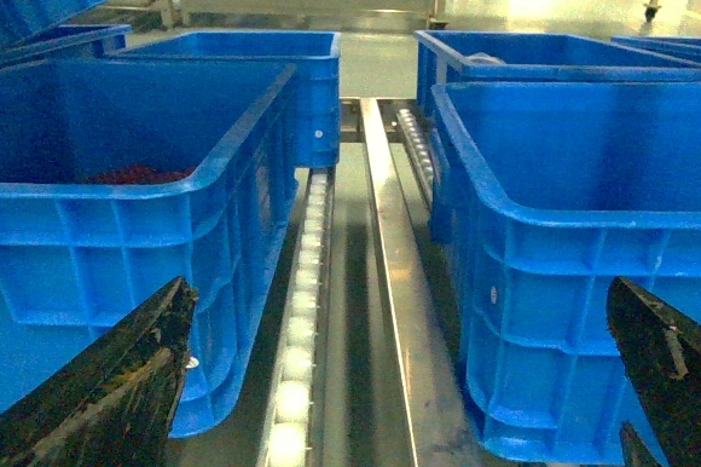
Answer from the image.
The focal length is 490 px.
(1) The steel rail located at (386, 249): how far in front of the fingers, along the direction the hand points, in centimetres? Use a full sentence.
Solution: For the fingertips to be even with the steel rail located at (386, 249), the arm must advance 32.7 centimetres.
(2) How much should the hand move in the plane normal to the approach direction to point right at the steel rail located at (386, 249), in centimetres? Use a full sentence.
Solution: To line the gripper up with the steel rail located at (386, 249) in its own frame, it should move 1.8 centimetres right and 24.1 centimetres down.
